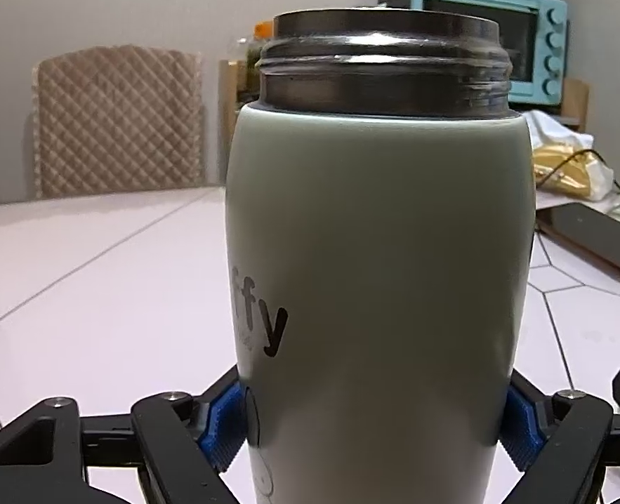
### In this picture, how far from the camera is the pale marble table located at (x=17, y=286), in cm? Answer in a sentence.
The estimated depth of the pale marble table located at (x=17, y=286) from the camera is 37.3 cm.

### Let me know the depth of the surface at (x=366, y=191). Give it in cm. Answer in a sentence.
Along the camera's viewing axis, the surface at (x=366, y=191) is 7.8 cm out.

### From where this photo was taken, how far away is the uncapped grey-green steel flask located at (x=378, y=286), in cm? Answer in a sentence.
The z-distance from the camera to the uncapped grey-green steel flask located at (x=378, y=286) is 8.2 cm.

